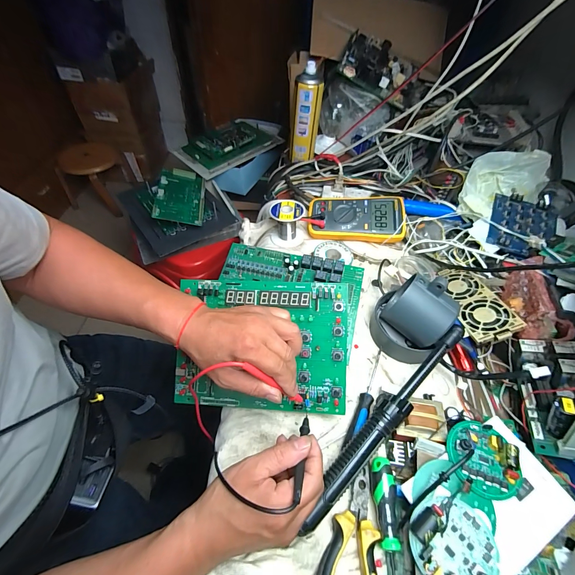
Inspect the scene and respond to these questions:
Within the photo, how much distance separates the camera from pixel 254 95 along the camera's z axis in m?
1.201

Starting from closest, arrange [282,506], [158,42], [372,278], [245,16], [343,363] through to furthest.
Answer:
[282,506] < [343,363] < [372,278] < [245,16] < [158,42]

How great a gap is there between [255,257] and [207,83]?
1.021 m

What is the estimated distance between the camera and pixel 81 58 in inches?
47.94

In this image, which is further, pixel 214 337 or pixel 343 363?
pixel 343 363

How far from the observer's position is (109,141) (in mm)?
1499

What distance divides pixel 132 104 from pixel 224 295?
56.53 inches

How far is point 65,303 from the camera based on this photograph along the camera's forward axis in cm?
34.2

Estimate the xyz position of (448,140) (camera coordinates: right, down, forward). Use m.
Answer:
(0.332, -0.304, 0.621)

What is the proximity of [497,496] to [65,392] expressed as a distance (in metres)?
0.492

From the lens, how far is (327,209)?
581 millimetres

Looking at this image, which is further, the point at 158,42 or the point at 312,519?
the point at 158,42

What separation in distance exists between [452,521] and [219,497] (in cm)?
21.9

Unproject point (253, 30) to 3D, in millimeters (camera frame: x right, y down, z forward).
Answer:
(-120, -905, 1042)

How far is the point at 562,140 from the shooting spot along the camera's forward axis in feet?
2.023

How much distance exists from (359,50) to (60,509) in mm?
1054

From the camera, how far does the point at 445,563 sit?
27.3 centimetres

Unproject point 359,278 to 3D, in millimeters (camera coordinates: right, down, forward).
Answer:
(116, -15, 488)

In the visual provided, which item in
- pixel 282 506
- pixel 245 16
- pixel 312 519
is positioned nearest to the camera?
pixel 282 506

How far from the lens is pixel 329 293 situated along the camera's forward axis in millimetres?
373

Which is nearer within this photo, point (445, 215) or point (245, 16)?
point (445, 215)

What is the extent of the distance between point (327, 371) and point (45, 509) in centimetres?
34.0

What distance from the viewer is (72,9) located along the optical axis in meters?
1.115
